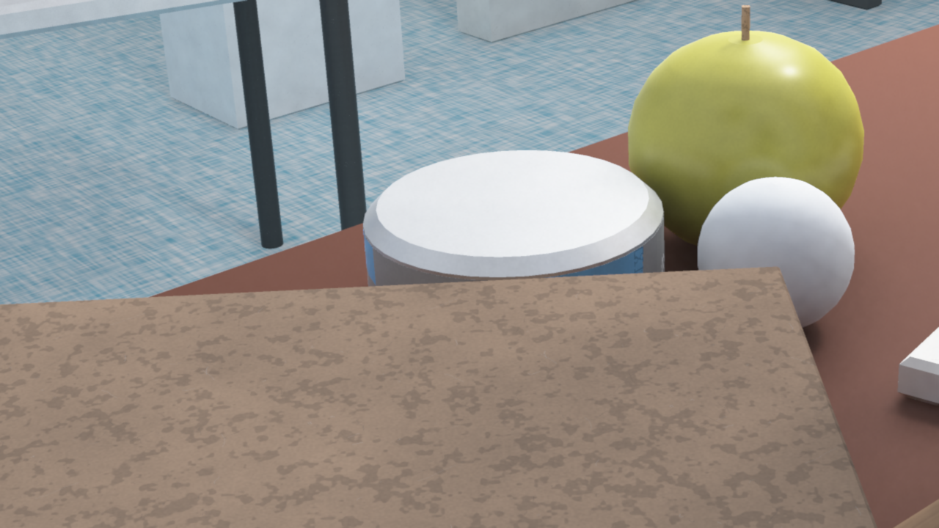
depth at the ball at (783, 240) = 18 in
camera range to the spot at pixel (827, 46) = 109 in
camera range to the spot at pixel (266, 410) = 14 in
distance from the ball at (783, 240) to the spot at pixel (827, 46) = 94 in
farthest of the spot at pixel (543, 70) and the spot at pixel (722, 239) = the spot at pixel (543, 70)
far object the spot at pixel (724, 198) vs the spot at pixel (210, 306) = the spot at pixel (724, 198)
camera range to the spot at pixel (42, 323) = 16 in
